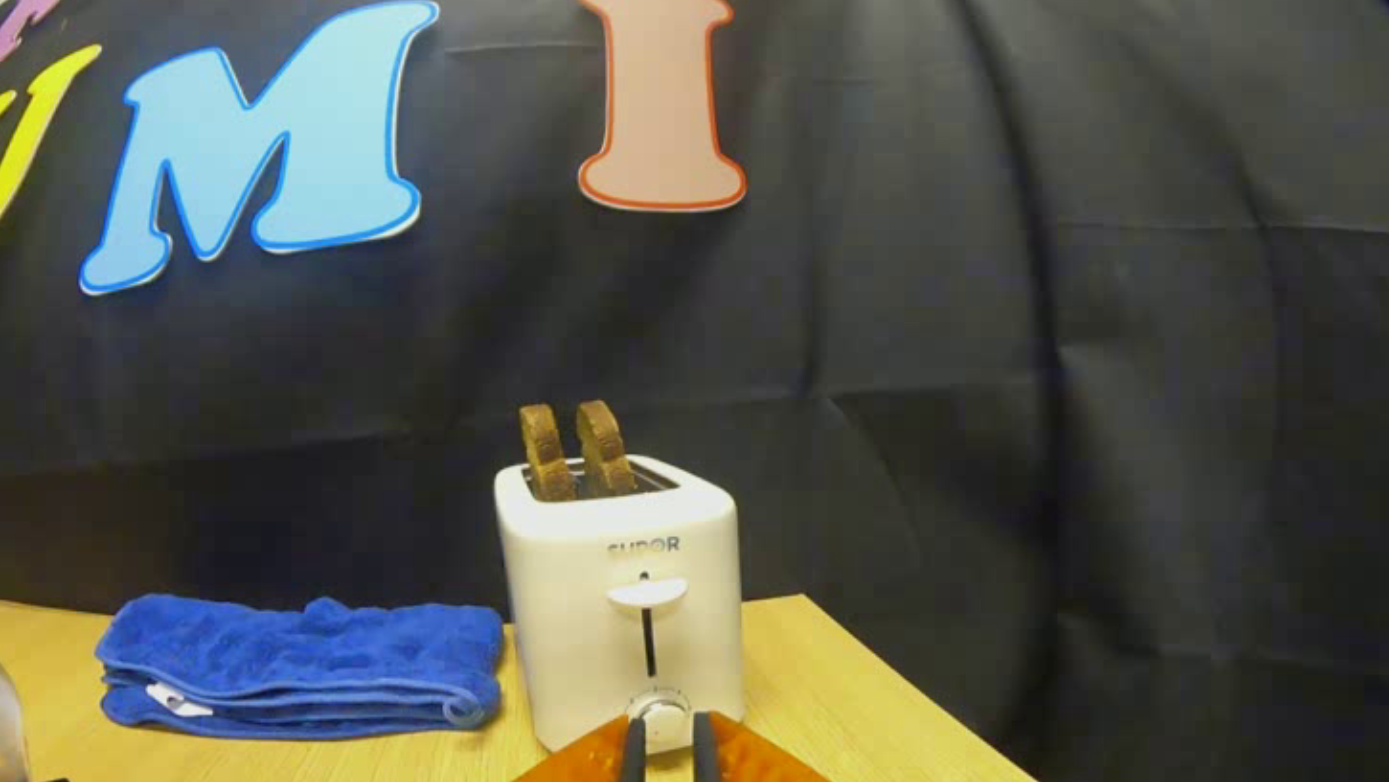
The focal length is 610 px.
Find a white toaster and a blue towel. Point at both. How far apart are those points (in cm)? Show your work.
White toaster: pixel (621, 562), depth ≈ 28.0 cm
Blue towel: pixel (330, 671), depth ≈ 34.3 cm
Gap in the image plane ≈ 22.6 cm
Depth gap = 34.3 - 28.0 = 6.3 cm
Straight-line distance = √(gap in the image plane² + depth gap²) = √(22.6² + 6.3²) = 23.5 cm
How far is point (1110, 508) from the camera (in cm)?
37.7
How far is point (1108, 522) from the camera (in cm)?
37.8
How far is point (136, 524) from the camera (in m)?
0.40
